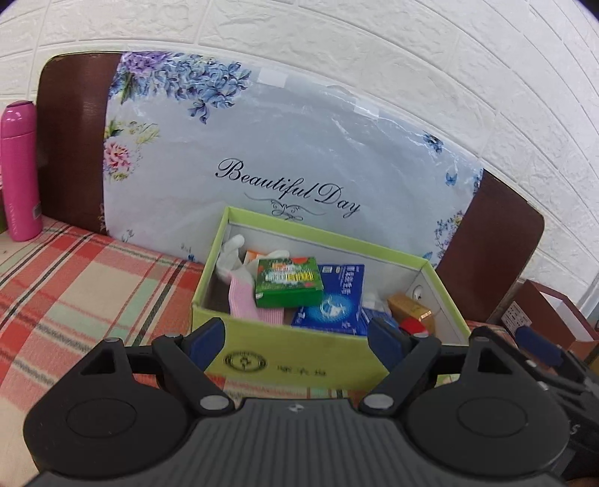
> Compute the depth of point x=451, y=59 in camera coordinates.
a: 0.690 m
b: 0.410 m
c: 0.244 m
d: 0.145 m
c
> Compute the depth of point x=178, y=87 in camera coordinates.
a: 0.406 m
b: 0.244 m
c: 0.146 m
b
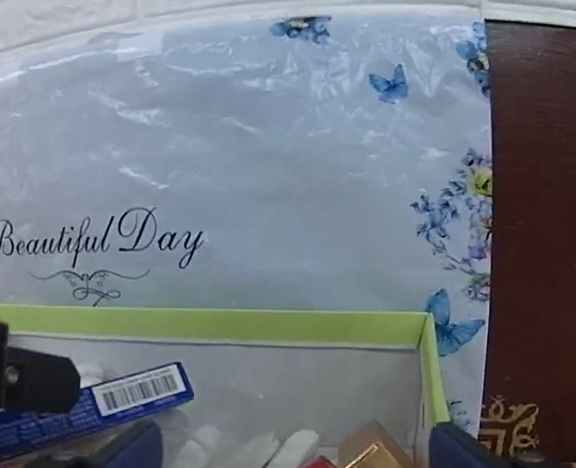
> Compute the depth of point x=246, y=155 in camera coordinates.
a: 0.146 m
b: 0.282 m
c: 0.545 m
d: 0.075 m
b
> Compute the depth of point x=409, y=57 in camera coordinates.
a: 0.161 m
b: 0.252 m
b
